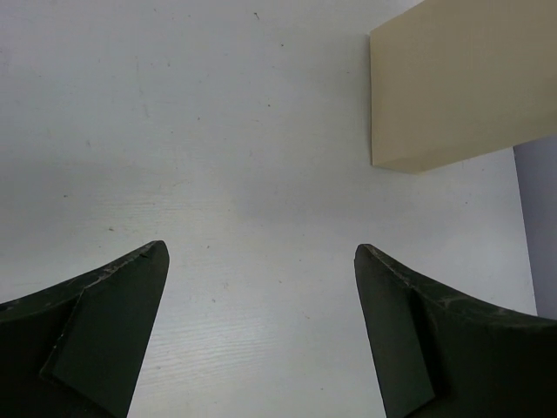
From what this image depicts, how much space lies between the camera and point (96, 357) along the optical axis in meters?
0.09

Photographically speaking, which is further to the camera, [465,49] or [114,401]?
[465,49]

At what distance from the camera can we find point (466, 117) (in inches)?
14.78

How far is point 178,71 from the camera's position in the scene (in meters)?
0.36

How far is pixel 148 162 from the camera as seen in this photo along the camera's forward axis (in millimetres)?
337

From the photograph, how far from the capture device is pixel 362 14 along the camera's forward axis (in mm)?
520

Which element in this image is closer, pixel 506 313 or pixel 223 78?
pixel 506 313

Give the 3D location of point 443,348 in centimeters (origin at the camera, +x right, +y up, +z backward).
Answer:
(3.7, -2.9, -7.2)

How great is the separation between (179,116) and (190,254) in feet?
0.48

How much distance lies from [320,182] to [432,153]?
14.4 centimetres

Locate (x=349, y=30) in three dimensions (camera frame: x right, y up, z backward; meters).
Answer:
(0.114, 0.268, -0.501)

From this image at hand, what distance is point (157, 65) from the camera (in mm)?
353

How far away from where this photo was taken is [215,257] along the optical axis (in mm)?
359

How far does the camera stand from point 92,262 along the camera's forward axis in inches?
11.89

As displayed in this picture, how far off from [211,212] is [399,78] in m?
0.31

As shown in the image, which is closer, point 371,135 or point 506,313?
point 506,313

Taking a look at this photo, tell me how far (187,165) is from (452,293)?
0.31 meters

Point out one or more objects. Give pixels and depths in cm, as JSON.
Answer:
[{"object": "paper bag", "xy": [461, 78], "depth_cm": 38.4}]
